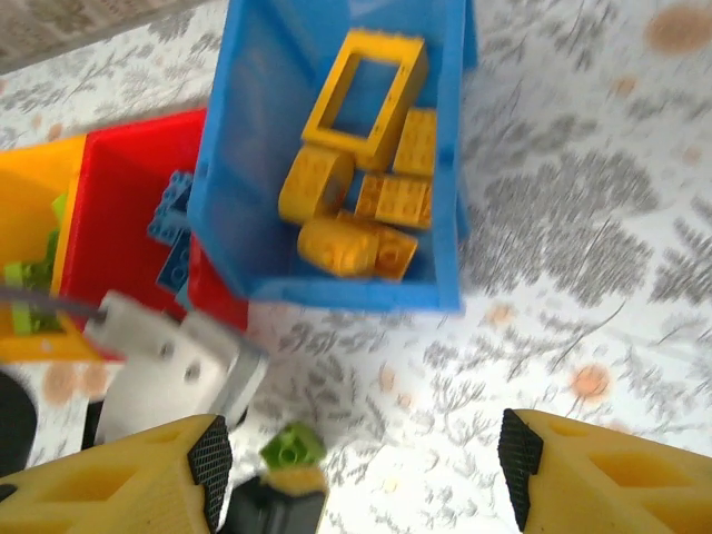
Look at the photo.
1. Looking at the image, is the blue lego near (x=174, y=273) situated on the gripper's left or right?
Left.
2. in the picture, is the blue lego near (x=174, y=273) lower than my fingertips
No.
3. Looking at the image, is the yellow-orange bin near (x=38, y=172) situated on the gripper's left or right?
Left.
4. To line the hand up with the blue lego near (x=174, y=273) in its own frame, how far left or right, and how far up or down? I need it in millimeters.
149 mm left, 81 mm down.
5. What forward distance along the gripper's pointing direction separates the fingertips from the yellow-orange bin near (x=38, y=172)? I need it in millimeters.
315 mm.
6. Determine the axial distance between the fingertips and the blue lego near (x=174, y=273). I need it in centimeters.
24.6 cm.
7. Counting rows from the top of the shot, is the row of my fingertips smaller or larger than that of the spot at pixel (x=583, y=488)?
Smaller.
